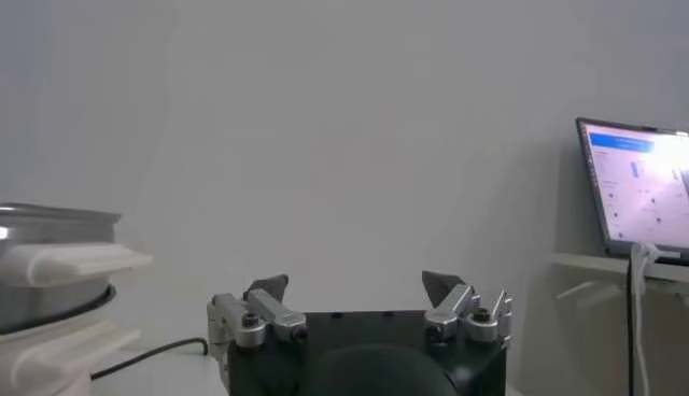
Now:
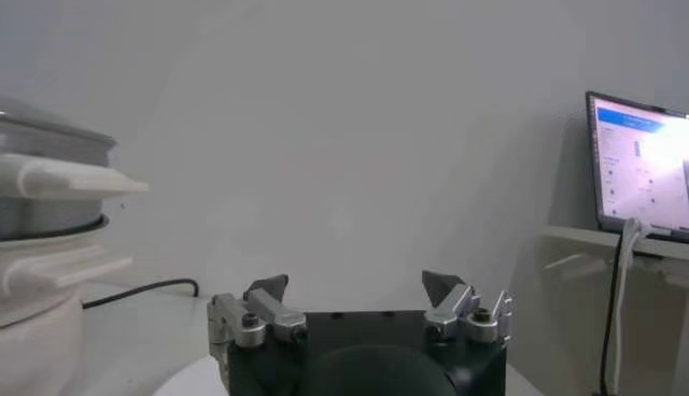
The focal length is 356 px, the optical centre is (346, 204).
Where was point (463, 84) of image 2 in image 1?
[454, 122]
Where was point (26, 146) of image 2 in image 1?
[36, 236]
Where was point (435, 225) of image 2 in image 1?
[441, 262]
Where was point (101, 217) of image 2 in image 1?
[109, 289]
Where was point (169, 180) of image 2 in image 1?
[175, 239]
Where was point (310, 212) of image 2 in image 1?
[315, 260]
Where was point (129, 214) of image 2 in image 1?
[137, 276]
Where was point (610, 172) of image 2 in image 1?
[611, 195]
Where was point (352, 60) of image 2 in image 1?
[345, 109]
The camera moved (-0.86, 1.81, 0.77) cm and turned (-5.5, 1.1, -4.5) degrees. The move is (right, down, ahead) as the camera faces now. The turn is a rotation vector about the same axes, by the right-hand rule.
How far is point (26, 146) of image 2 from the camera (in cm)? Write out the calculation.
Match in image 1: (36, 236)
Lens distortion: small
Without the rotation = (36, 236) rotated by (5.5, -1.1, 4.5) degrees = (24, 177)
Disparity in y = 177 − 146 = 31 px
Pixels from centre = 177 − 204 = -27 px
Depth = (focal length × move down − pixels from centre × move ahead) ÷ disparity = (356 × 1.81 − (-27) × 0.77) ÷ 31 = (644.36 − (-20.79)) ÷ 31 = 665.15 ÷ 31 = 21.5 cm
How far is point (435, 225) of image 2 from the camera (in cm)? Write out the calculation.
Match in image 1: (441, 262)
Lens distortion: small
Without the rotation = (441, 262) rotated by (5.5, -1.1, 4.5) degrees = (429, 234)
Disparity in y = 234 − 225 = 9 px, too small to triangulate
Depth by eye ≈ 66.1 cm
